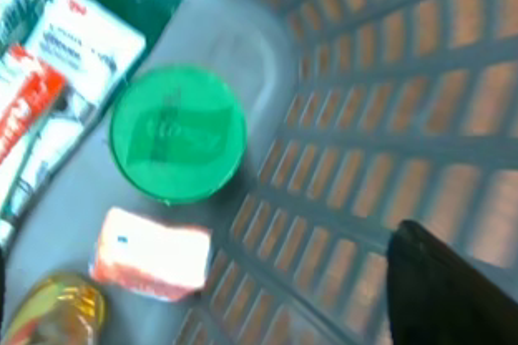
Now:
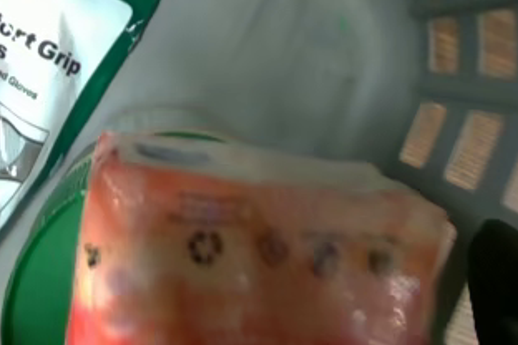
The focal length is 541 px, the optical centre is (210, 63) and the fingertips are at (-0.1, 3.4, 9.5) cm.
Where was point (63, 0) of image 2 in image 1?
[112, 31]
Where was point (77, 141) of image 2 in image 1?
[111, 106]
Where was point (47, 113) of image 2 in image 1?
[98, 90]
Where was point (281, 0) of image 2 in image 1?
[225, 42]
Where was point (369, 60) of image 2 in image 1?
[270, 76]
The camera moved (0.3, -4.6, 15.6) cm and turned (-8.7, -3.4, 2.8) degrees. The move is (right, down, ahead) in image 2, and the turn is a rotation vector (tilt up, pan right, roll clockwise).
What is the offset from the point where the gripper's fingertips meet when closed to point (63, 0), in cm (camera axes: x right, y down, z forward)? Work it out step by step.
Match in image 1: (112, 31)
Lens distortion: small
With the camera's turn undone = (112, 31) rotated by (8.7, 3.4, -2.8) degrees = (140, -48)
Shift in x = 140 - 63 = 77 px
Pixels from centre = 140 - 210 = -70 px
Depth = (focal length * move right - pixels from centre * move ahead) / shift = (541 * 0.3 - (-70) * 15.6) / 77 = (162.3 - (-1092)) / 77 = 1254.3 / 77 = 16.3 cm
Right of the camera = (x - centre x) * depth / focal length = (63 - 210) * 16.3 / 541 = -4.4 cm
Down from the camera = (y - centre y) * depth / focal length = (0 - 63) * 16.3 / 541 = -1.9 cm
Offset = (right, down, depth) - fingertips = (-4.4, -1.9, 16.3) - (-0.1, 3.4, 9.5) = (-4.3, -5.3, 6.8) cm
Would closing now pinch that exact spot? no
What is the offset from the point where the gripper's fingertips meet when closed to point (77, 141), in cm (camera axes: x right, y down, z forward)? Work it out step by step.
Match in image 1: (111, 106)
Lens distortion: small
With the camera's turn undone = (111, 106) rotated by (8.7, 3.4, -2.8) degrees = (144, 28)
Shift in y = 28 - 141 = -113 px
Pixels from centre = 28 - 63 = -35 px
Depth = (focal length * move down - pixels from centre * move ahead) / shift = (541 * (-4.6) - (-35) * 15.6) / (-113) = (-2488.6 - (-546)) / (-113) = -1942.6 / (-113) = 17.2 cm
Right of the camera = (x - centre x) * depth / focal length = (77 - 210) * 17.2 / 541 = -4.2 cm
Down from the camera = (y - centre y) * depth / focal length = (141 - 63) * 17.2 / 541 = 2.5 cm
Offset = (right, down, depth) - fingertips = (-4.2, 2.5, 17.2) - (-0.1, 3.4, 9.5) = (-4.1, -0.9, 7.7) cm
Would closing now pinch that exact spot? no
